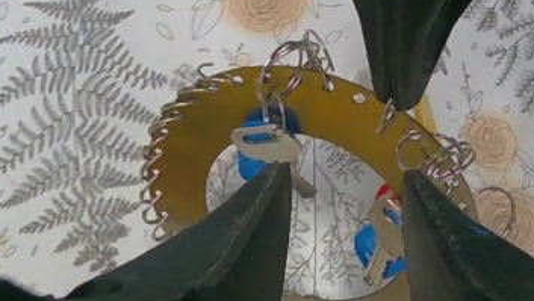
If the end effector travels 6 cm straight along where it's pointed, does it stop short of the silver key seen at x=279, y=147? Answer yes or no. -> no
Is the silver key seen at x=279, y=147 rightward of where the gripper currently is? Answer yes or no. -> no
